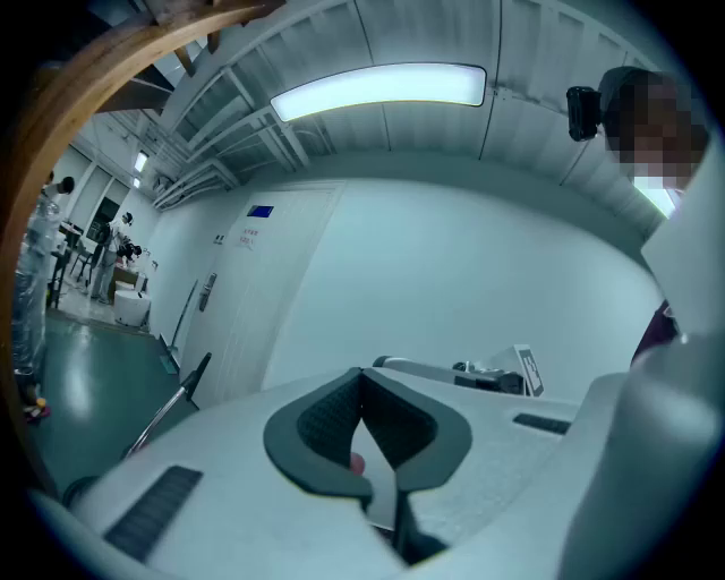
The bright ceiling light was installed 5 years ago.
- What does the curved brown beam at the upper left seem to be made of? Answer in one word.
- Wood
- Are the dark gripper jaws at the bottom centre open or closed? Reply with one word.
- Closed
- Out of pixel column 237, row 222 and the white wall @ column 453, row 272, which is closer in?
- The white wall @ column 453, row 272
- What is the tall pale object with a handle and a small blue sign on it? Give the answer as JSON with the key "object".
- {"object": "door"}
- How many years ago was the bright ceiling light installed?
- The bright ceiling light was installed 5 years ago.
